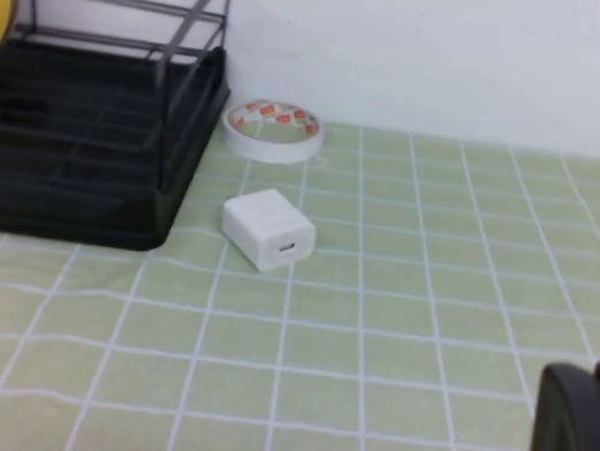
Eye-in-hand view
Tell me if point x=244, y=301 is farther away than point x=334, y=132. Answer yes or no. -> no
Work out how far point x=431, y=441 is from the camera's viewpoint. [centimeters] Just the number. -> 37.8
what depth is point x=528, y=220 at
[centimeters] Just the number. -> 58.3
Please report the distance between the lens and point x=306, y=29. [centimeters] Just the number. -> 66.1
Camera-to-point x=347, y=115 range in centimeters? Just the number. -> 70.4
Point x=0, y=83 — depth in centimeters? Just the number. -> 61.4
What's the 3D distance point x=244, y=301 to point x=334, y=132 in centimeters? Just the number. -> 27.1
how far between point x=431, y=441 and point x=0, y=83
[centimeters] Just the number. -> 47.0
